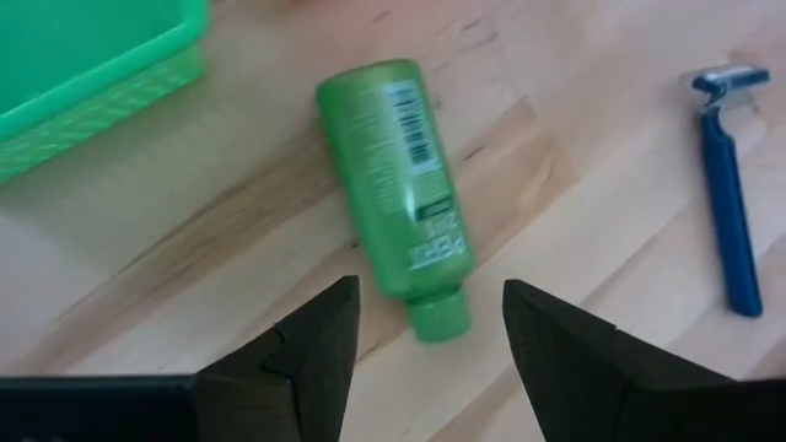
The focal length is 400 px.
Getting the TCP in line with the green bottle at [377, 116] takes 1.6 cm to the left and 4.5 cm up.
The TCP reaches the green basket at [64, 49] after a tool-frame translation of 11.8 cm to the left, 6.5 cm up and 4.2 cm forward.
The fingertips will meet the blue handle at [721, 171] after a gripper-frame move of 13.4 cm to the right, 1.8 cm up and 7.6 cm forward.
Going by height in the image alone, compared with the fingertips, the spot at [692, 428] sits lower.
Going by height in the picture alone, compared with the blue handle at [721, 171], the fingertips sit lower.
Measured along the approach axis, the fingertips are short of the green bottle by 3.4 cm.
